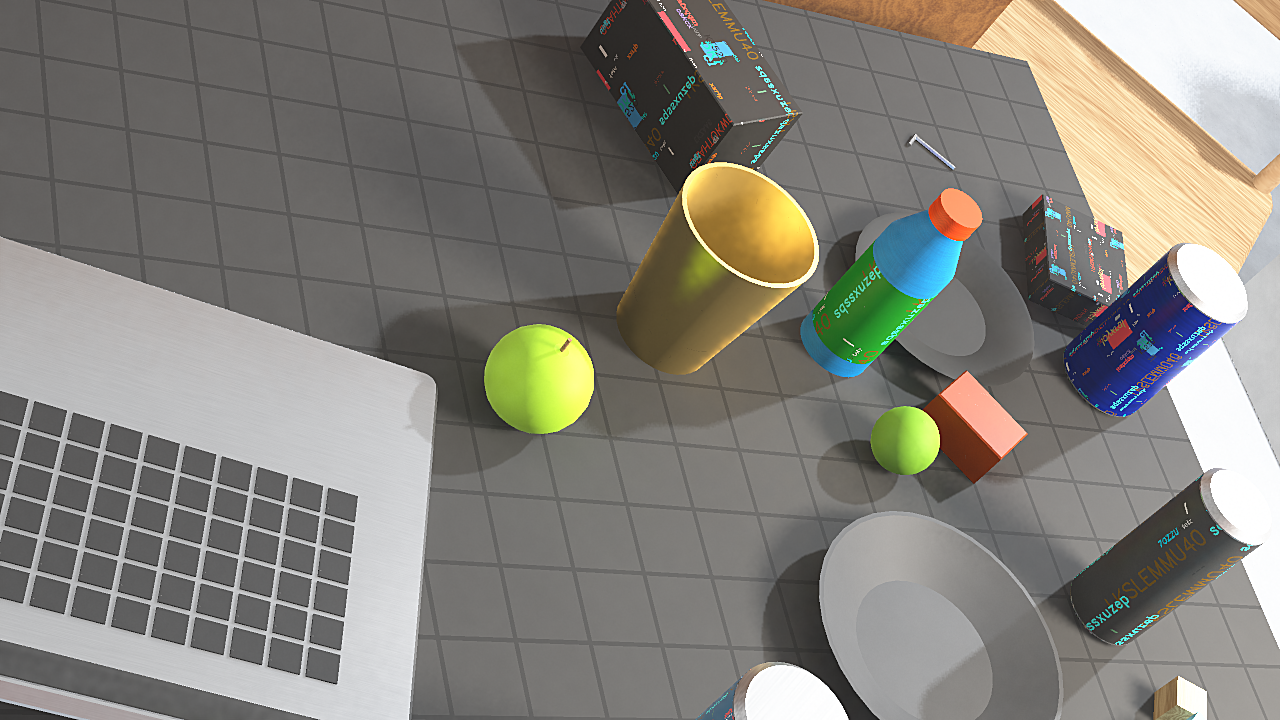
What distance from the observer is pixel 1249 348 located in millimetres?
3162

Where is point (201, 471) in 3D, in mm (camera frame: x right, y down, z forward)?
(-218, 55, 1011)

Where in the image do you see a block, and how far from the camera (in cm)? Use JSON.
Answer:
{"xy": [973, 426], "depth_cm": 129.0}

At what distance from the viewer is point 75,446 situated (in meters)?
0.984

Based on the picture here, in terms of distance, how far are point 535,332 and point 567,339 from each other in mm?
22

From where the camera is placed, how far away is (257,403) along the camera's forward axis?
1053 mm

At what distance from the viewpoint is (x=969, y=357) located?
4.499 feet

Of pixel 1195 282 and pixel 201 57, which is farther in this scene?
pixel 1195 282

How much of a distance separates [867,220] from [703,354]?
0.251 meters

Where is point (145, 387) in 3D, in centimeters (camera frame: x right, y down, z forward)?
(-24.9, 1.4, 102.5)

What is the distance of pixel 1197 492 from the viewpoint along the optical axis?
1200mm

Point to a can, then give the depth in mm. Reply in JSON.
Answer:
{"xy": [1155, 329], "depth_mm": 1354}

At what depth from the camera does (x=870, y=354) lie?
1291mm

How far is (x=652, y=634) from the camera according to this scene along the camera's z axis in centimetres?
110.6

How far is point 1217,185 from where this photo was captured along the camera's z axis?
100.93 inches

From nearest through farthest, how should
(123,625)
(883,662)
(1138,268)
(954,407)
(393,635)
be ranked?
(123,625) < (393,635) < (883,662) < (954,407) < (1138,268)

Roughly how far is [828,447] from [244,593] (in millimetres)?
419

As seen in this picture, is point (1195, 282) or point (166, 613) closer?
point (166, 613)

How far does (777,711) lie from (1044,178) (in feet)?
2.344
